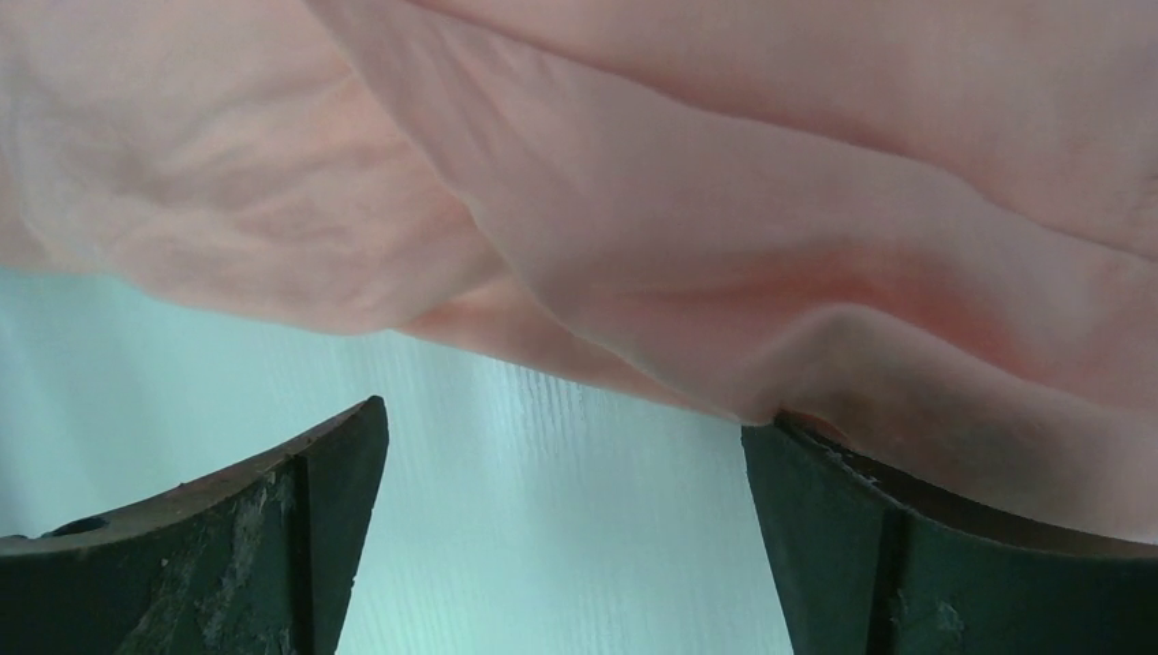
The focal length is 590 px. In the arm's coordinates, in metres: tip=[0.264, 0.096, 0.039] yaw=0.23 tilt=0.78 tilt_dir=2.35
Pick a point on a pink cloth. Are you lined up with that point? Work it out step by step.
Pink cloth: pixel (601, 190)
Going straight down, the gripper lands at: (599, 389)
Offset right in the image ≈ 0.002 m
Offset up in the image ≈ 0.055 m
Image right, in the arm's axes = (cos(yaw), sin(yaw)) = (cos(0.23), sin(0.23)) = (0.974, 0.228)
Image up, in the arm's axes = (-sin(yaw), cos(yaw)) = (-0.228, 0.974)
Move = offset right * image right + offset up * image up = 0.002 * (0.974, 0.228) + 0.055 * (-0.228, 0.974) = (-0.011, 0.054) m
New position = tip + move = (0.264, 0.096) + (-0.011, 0.054) = (0.253, 0.150) m
Distance to move = sqrt((-0.011)^2 + 0.054^2) = 0.055 m
Lined up (within 0.02 m)? 0.055 >= 0.02, so no
